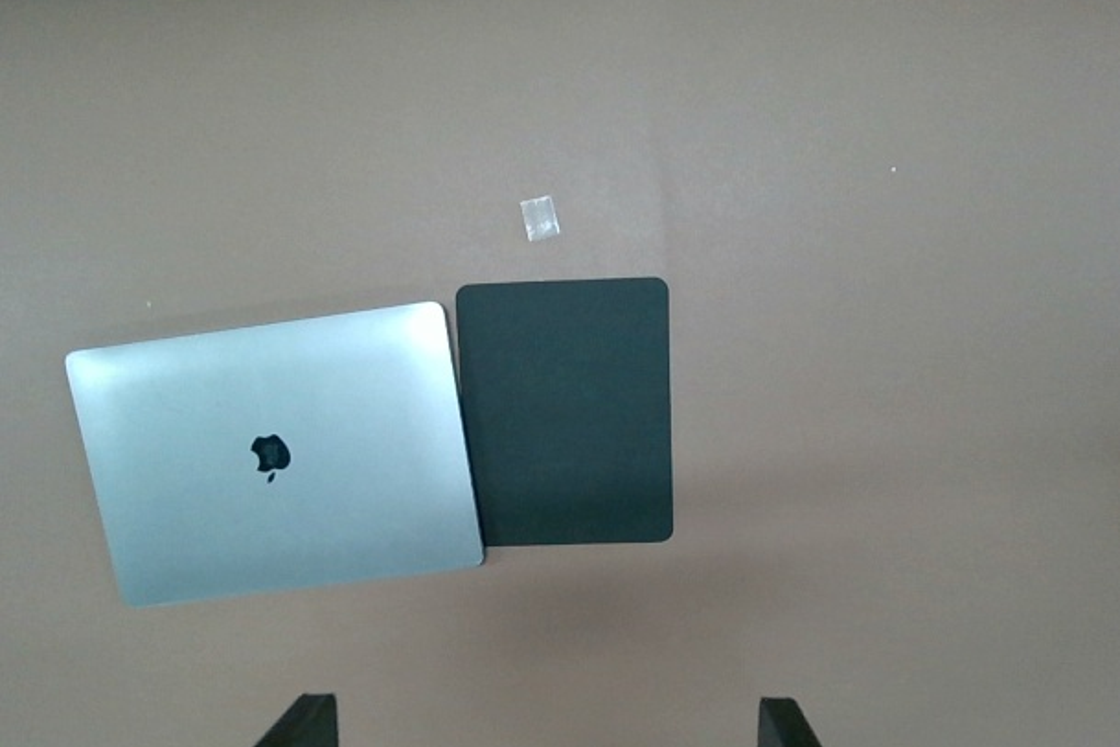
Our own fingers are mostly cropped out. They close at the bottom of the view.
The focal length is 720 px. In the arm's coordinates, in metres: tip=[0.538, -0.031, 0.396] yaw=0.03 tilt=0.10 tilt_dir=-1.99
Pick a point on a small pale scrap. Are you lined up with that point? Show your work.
Small pale scrap: at (541, 223)
Spot straight below the gripper: (602, 435)
Gap right in the picture ≈ -0.044 m
Gap up in the picture ≈ 0.160 m
Picture right, in the arm's axes = (cos(yaw), sin(yaw)) = (cos(0.03), sin(0.03)) = (1.000, 0.030)
Picture up, in the arm's axes = (-sin(yaw), cos(yaw)) = (-0.030, 1.000)
Move = gap right · picture right + gap up · picture up = -0.044 · (1.000, 0.030) + 0.160 · (-0.030, 1.000) = (-0.049, 0.159) m
New position = tip + move = (0.538, -0.031) + (-0.049, 0.159) = (0.489, 0.128) m
Distance to move = √((-0.049)² + 0.159²) = 0.166 m
Lined up (within 0.02 m)? 0.166 ≥ 0.02, so no
